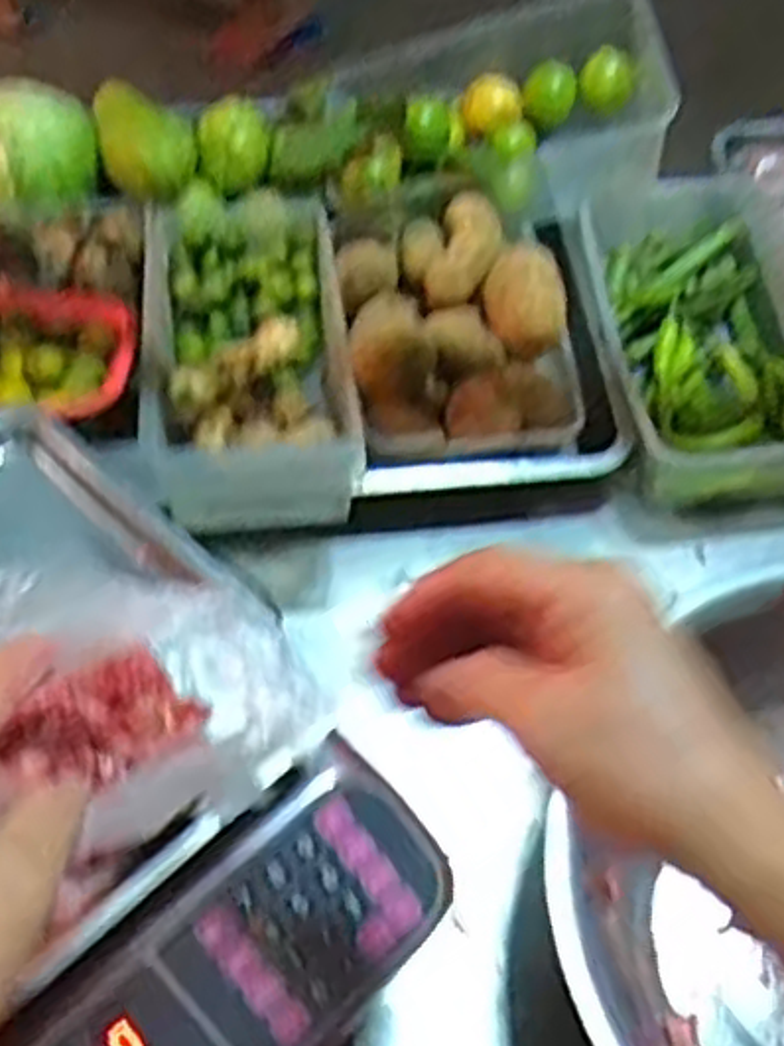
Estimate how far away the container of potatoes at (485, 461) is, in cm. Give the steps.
Endpoints: (556, 224), (361, 498)
Real span ≈ 24.2 cm
Span in pixels = √((556 − 361)² + (498 − 224)²) = 336 px
Focal length ≈ 1140 px
Depth = focal length × real span / span in pixels = 1140 × 24.2 / 336 = 82.1 cm
